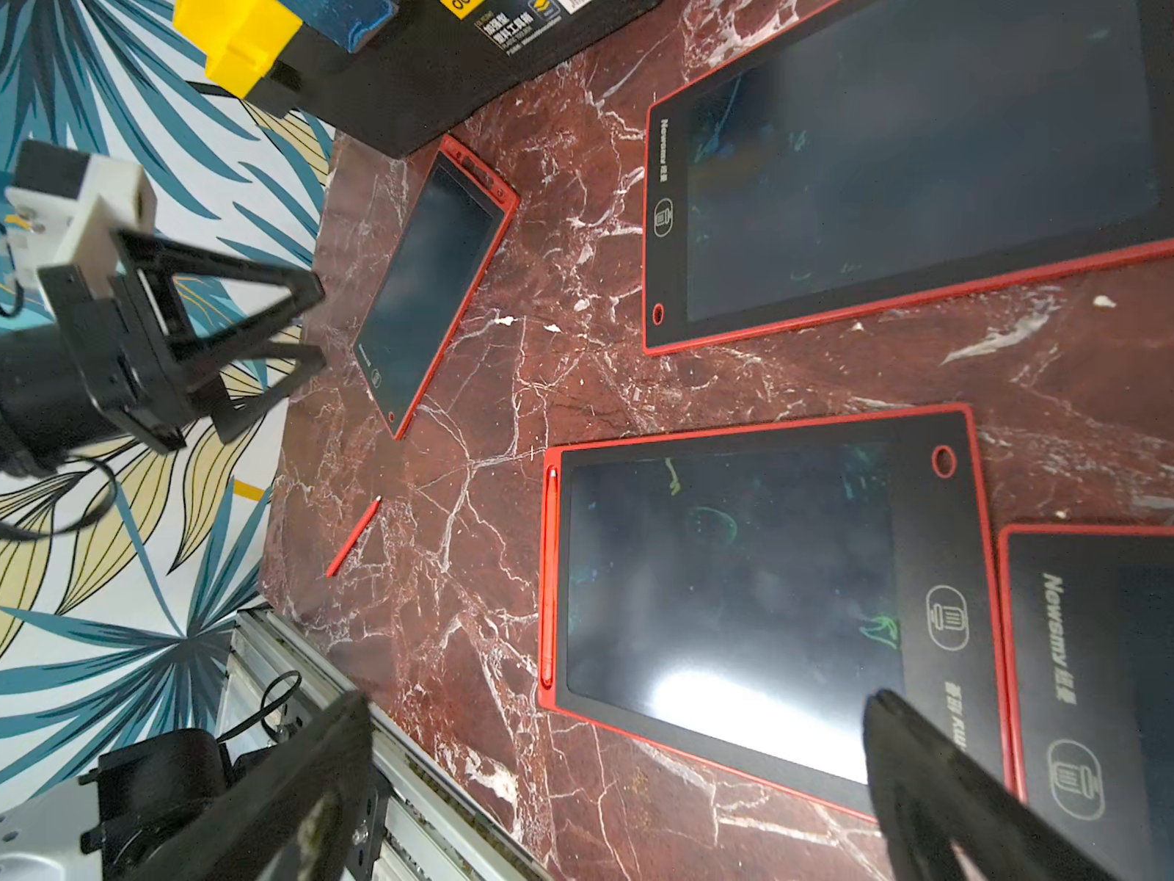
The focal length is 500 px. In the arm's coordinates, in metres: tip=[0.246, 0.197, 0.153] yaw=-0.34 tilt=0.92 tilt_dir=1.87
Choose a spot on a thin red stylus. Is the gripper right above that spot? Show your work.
Thin red stylus: pixel (354, 537)
Spot straight below the gripper: (825, 633)
Error right in the picture ≈ -0.423 m
Error up in the picture ≈ 0.042 m
Picture right, in the arm's axes = (cos(yaw), sin(yaw)) = (cos(-0.34), sin(-0.34)) = (0.943, -0.333)
Picture up, in the arm's axes = (-sin(yaw), cos(yaw)) = (0.333, 0.943)
Move = error right × picture right + error up × picture up = -0.423 × (0.943, -0.333) + 0.042 × (0.333, 0.943) = (-0.385, 0.180) m
Target = tip + move = (0.246, 0.197) + (-0.385, 0.180) = (-0.139, 0.377) m
Distance to move = √((-0.385)² + 0.180²) = 0.425 m
Lined up (within 0.02 m)? 0.425 ≥ 0.02, so no
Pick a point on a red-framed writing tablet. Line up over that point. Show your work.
Red-framed writing tablet: pixel (428, 281)
Spot straight below the gripper: (825, 633)
Error right in the picture ≈ -0.311 m
Error up in the picture ≈ 0.246 m
Picture right, in the arm's axes = (cos(yaw), sin(yaw)) = (cos(-0.34), sin(-0.34)) = (0.943, -0.333)
Picture up, in the arm's axes = (-sin(yaw), cos(yaw)) = (0.333, 0.943)
Move = error right × picture right + error up × picture up = -0.311 × (0.943, -0.333) + 0.246 × (0.333, 0.943) = (-0.211, 0.336) m
Target = tip + move = (0.246, 0.197) + (-0.211, 0.336) = (0.035, 0.533) m
Distance to move = √((-0.211)² + 0.336²) = 0.397 m
Lined up before the move (within 0.02 m)? 0.397 ≥ 0.02, so no
